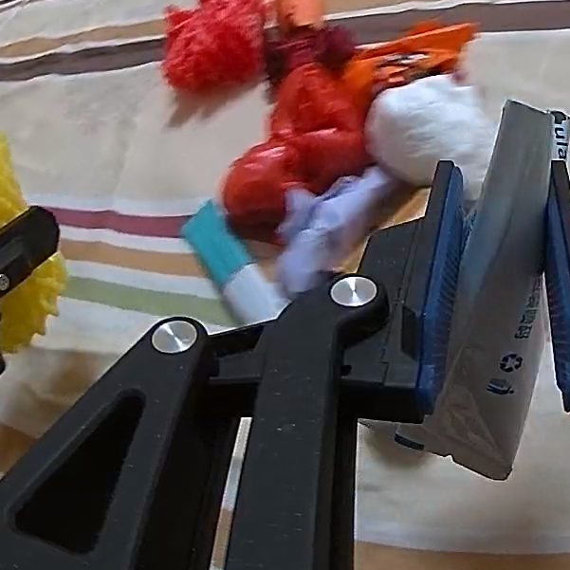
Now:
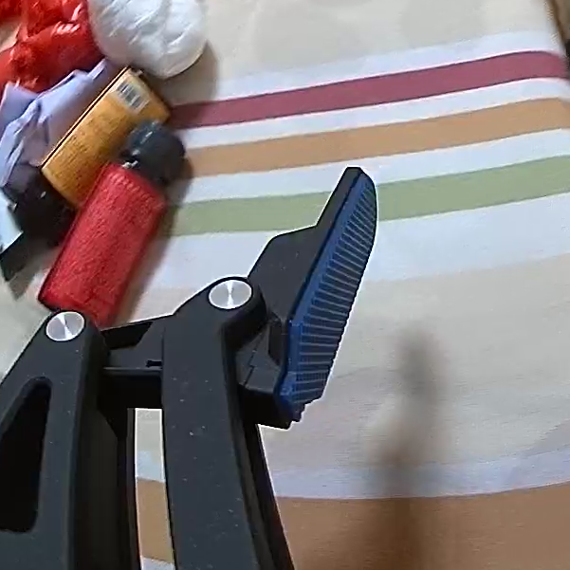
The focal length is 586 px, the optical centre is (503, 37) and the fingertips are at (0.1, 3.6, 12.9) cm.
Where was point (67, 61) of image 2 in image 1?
[337, 166]
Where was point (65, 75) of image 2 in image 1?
[336, 180]
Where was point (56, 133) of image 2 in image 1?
[348, 243]
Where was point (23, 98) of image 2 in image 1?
[307, 203]
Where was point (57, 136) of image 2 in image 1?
[349, 246]
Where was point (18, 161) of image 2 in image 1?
[316, 269]
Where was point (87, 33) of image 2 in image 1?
[363, 142]
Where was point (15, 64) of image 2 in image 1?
[282, 162]
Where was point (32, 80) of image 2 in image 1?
[297, 179]
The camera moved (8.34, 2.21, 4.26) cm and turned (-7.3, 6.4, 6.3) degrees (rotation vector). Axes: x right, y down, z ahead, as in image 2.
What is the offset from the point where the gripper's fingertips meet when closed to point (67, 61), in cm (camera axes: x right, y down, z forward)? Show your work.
Same point in image 1: (337, 166)
Lens distortion: too large to triangulate
Depth ≈ 18.2 cm
Right of the camera ≈ -17.0 cm
Down from the camera ≈ 0.9 cm
From the fingertips = (right, down, depth) − fingertips = (-17.0, 0.9, 18.2) − (0.1, 3.6, 12.9) = (-17.1, -2.7, 5.3) cm
Between the fingers? no
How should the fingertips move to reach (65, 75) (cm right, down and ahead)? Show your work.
Same point in image 1: (336, 180)
Lens distortion: too large to triangulate
Depth ≈ 18.3 cm
Right of the camera ≈ -17.2 cm
Down from the camera ≈ 1.5 cm
From the fingertips = (right, down, depth) − fingertips = (-17.2, 1.5, 18.3) − (0.1, 3.6, 12.9) = (-17.3, -2.1, 5.4) cm
Between the fingers? no
